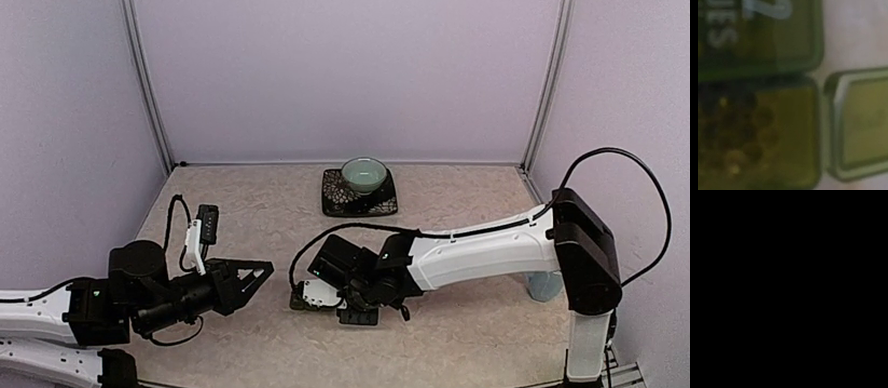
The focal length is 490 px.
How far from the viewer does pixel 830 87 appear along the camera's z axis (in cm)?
12.0

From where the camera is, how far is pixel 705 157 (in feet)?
0.337

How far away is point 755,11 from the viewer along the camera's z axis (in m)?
0.101

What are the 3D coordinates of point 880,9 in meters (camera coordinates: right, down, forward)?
(0.028, -0.027, 0.152)

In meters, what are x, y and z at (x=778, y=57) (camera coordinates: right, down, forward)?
(-0.003, -0.008, 0.106)

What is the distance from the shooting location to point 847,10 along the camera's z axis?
145 mm

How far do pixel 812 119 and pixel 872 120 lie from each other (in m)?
0.020

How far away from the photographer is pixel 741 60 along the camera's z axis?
0.332 ft

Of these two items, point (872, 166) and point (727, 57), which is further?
point (872, 166)

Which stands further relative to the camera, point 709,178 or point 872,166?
point 872,166

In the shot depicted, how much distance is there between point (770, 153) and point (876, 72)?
1.46 inches

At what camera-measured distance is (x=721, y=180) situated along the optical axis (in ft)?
0.343

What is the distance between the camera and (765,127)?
0.109m

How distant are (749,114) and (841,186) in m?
0.056

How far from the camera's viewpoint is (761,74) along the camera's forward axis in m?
0.105

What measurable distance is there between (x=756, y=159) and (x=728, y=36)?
0.094 ft

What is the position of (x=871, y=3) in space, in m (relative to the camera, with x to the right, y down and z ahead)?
(0.024, -0.028, 0.150)

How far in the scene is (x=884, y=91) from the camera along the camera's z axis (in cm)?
12.9

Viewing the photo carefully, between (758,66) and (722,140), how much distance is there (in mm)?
18
